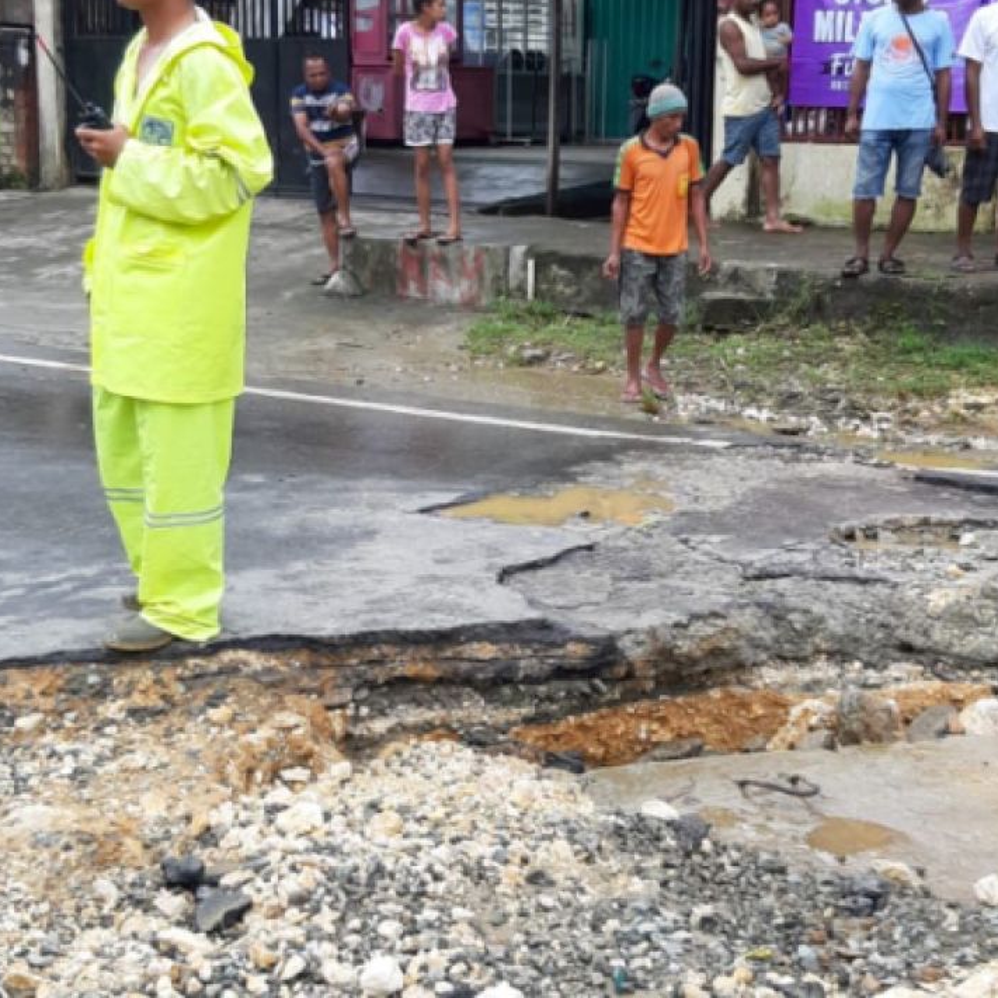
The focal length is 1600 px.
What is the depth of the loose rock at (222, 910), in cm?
293.0
